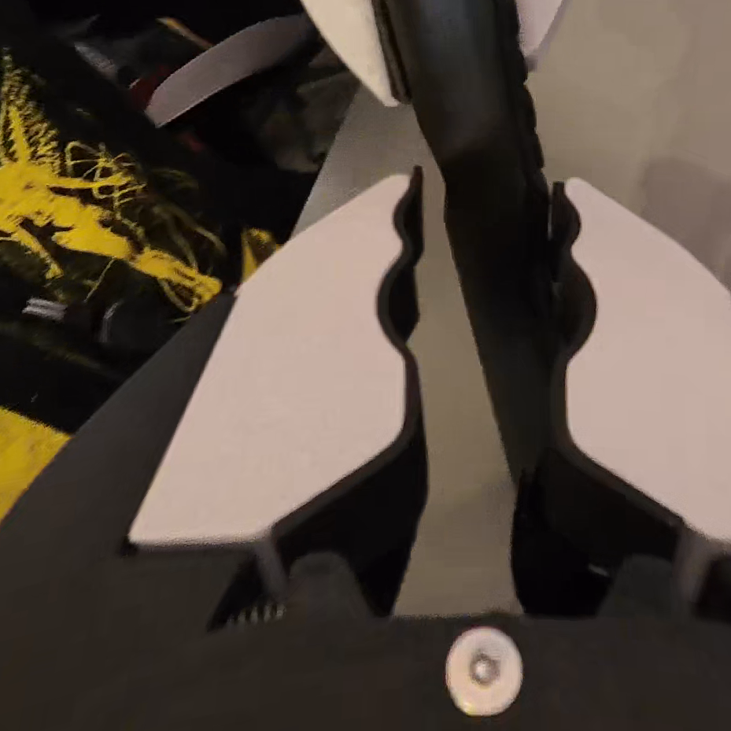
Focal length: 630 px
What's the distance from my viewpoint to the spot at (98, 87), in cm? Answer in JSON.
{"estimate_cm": 38.4}

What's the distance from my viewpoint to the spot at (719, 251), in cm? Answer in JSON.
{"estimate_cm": 19.7}

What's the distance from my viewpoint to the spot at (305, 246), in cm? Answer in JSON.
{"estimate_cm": 10.6}

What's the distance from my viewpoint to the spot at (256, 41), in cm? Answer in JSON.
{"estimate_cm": 56.6}

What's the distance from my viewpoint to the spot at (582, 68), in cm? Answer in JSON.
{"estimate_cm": 27.6}

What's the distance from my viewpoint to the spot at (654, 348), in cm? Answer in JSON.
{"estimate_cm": 8.1}

